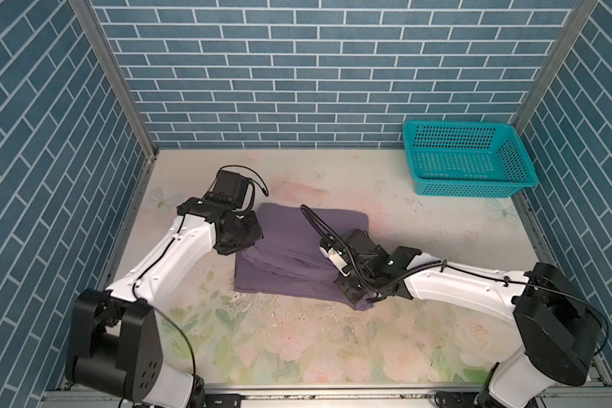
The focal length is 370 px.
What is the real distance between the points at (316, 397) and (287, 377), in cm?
7.4
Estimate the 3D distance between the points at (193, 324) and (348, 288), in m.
0.381
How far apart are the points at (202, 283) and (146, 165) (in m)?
0.524
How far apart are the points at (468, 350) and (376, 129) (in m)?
0.685
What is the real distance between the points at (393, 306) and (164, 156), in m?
0.856
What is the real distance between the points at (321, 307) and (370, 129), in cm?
59.0
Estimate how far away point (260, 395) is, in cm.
78.7
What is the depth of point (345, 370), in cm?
81.1
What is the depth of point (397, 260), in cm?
64.1
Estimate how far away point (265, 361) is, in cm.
82.1
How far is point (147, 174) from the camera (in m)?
1.233
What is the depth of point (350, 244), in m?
0.677
